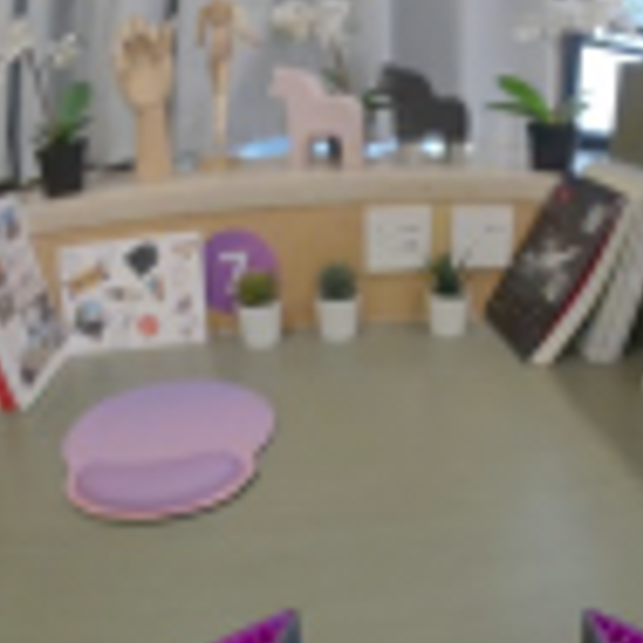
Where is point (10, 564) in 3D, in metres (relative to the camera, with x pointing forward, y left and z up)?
(0.430, 0.277, -0.193)

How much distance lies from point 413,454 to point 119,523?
27.9 cm

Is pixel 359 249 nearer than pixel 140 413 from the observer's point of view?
No

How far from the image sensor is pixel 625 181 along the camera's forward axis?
2.165 feet

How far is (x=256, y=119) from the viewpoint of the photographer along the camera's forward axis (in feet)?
3.785

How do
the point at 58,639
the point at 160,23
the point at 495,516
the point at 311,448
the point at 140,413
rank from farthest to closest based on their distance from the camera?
the point at 160,23 → the point at 140,413 → the point at 311,448 → the point at 495,516 → the point at 58,639

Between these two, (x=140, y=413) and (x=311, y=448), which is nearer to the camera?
(x=311, y=448)

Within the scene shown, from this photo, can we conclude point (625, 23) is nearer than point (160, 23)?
Yes

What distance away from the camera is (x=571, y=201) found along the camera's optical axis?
0.733 metres

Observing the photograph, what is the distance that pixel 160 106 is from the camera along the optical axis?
79.8 cm

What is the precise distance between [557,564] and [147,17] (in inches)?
42.72

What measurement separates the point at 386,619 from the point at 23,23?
83.9cm

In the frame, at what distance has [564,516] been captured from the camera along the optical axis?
0.450 meters

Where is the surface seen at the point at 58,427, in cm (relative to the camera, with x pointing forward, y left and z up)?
(63.2, 30.7, -11.1)

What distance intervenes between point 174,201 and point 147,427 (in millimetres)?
314

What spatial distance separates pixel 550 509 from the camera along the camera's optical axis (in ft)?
1.511

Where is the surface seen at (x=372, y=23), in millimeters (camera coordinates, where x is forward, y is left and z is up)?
(1015, -72, 556)

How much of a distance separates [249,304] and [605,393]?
463mm

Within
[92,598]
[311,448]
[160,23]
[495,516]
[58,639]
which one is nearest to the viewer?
[58,639]

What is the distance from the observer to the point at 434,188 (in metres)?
0.792

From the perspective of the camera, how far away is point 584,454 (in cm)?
52.9

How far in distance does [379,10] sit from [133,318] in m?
0.696

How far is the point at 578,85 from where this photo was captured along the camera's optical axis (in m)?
1.211
